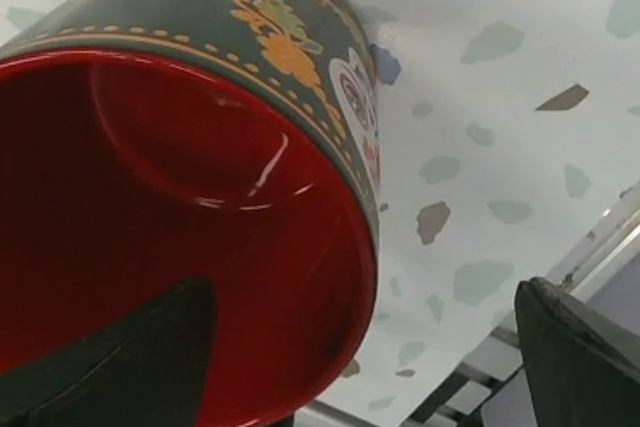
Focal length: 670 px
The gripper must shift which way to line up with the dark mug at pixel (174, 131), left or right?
left
